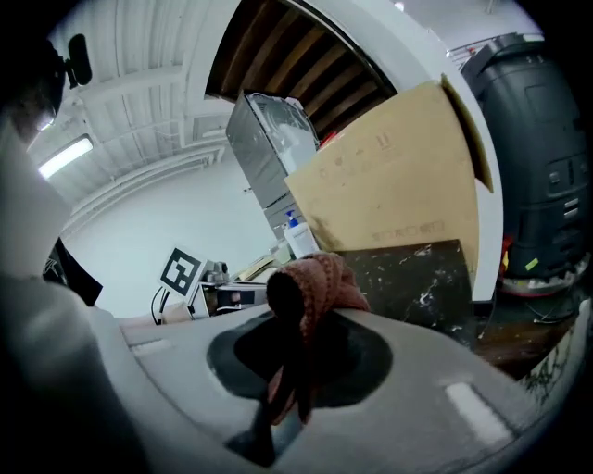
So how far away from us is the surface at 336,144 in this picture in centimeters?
About 31.9cm
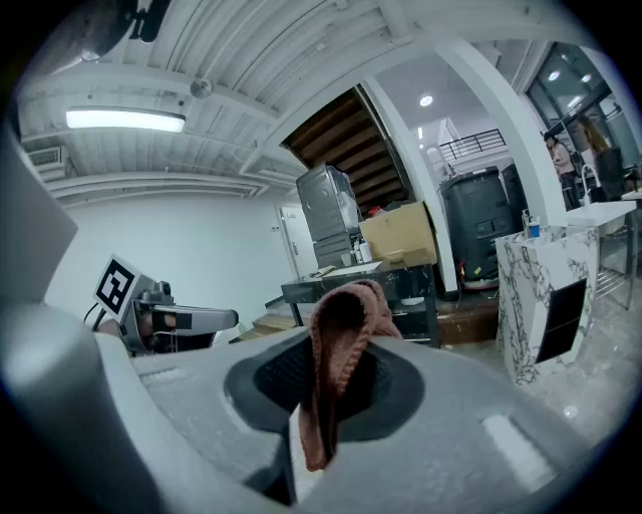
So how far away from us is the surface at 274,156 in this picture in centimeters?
About 206.3cm
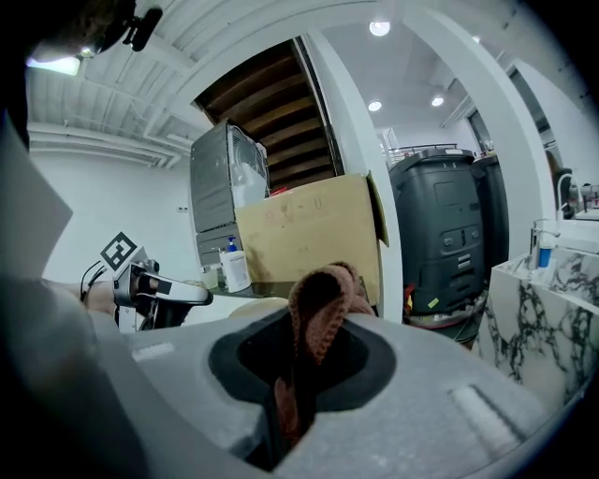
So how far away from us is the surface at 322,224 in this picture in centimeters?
About 47.2cm
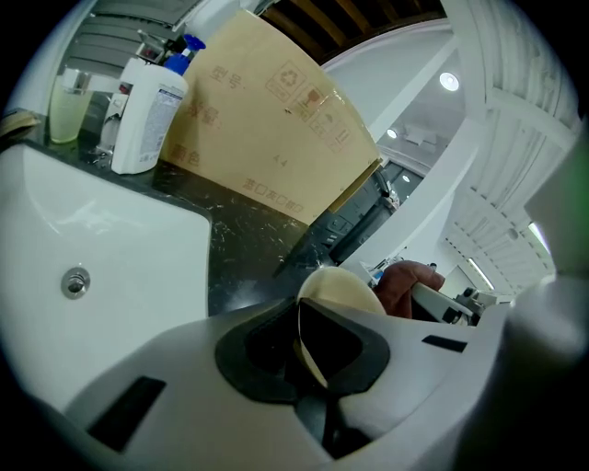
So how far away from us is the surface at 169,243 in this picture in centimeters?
About 11.6cm
